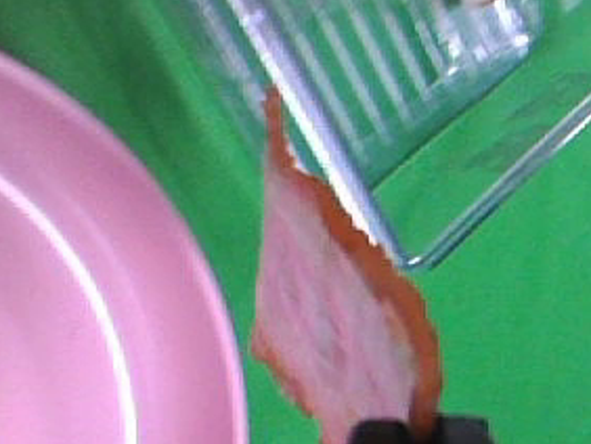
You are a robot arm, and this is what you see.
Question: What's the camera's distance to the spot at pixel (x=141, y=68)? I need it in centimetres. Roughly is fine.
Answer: around 28 cm

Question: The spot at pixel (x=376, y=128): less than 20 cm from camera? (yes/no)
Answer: no

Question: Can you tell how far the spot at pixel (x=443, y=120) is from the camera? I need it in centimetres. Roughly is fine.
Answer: around 34 cm

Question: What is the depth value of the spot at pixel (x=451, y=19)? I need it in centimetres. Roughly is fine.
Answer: around 34 cm

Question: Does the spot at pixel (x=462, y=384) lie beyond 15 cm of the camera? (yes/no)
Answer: yes

